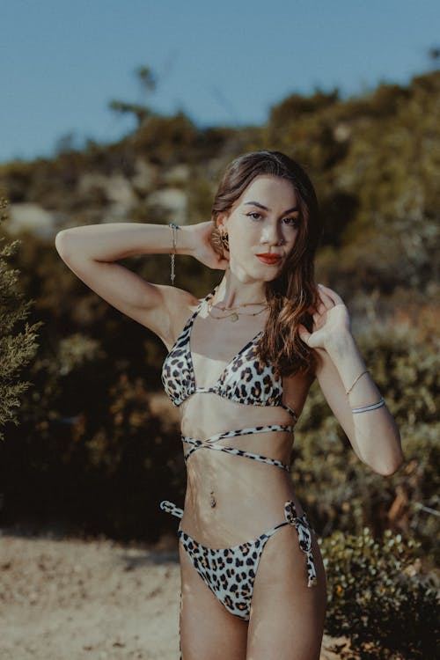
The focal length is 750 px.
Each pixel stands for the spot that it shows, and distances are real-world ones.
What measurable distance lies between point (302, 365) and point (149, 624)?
10.3 feet

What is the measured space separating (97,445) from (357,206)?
13.8m

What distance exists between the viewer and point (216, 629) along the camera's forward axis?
2.60 meters

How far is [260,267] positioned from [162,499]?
14.7 feet

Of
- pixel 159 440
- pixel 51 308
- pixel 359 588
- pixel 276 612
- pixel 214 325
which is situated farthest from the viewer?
pixel 51 308

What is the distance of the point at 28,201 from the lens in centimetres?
2827

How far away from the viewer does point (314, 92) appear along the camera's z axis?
30.6m

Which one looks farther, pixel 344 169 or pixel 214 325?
pixel 344 169

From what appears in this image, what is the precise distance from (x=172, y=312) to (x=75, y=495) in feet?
14.5

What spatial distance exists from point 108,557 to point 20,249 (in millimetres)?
6823

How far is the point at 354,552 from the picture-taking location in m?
4.25

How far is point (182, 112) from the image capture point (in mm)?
32906

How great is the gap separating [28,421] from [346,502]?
2.78 m

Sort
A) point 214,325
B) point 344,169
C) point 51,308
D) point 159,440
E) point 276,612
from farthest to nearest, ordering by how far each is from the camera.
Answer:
point 344,169 > point 51,308 > point 159,440 > point 214,325 > point 276,612

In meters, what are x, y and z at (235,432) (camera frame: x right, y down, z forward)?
(0.05, 0.35, 2.54)

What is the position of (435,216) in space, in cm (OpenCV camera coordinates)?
(465, -244, 1619)

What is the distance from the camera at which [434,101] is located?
2238cm

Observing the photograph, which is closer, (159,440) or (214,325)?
(214,325)

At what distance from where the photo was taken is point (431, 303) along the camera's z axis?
12609 mm

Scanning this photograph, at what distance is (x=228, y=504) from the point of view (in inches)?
99.5

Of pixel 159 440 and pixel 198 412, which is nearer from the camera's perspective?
pixel 198 412

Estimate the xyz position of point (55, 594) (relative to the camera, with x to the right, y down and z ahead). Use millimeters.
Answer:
(-1227, 1966, 5566)

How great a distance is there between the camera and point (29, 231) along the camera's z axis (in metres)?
13.2
